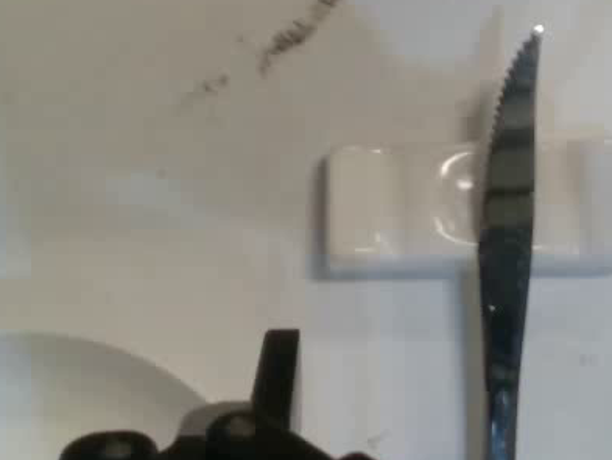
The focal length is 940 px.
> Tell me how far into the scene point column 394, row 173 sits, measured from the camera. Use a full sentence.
From the viewpoint of this photo, point column 394, row 173 is 29.5 centimeters away.
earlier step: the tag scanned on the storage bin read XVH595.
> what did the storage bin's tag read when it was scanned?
the bin's tag read XVH595.
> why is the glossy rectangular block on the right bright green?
it isn't green, the glossy block is white.
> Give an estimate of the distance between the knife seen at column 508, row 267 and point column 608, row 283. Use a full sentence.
As the crow flies, the knife seen at column 508, row 267 to point column 608, row 283 is 3.8 centimeters.
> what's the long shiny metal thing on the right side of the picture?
a knife with a serrated edge
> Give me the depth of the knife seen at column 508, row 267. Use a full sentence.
Seen from the camera, the knife seen at column 508, row 267 lies at a depth of 28.8 centimeters.
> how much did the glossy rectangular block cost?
i can't tell what it cost from a photo.
